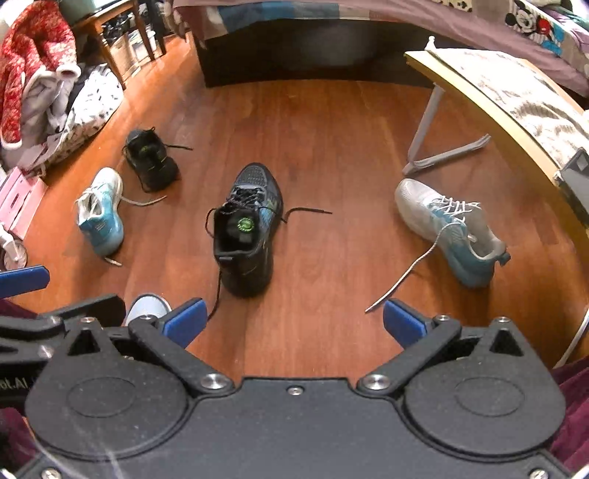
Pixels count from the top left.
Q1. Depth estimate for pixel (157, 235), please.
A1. Approximately 55.3 cm

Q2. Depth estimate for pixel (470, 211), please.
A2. Approximately 43.0 cm

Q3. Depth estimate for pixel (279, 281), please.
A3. Approximately 49.3 cm

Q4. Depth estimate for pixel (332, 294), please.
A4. Approximately 47.7 cm

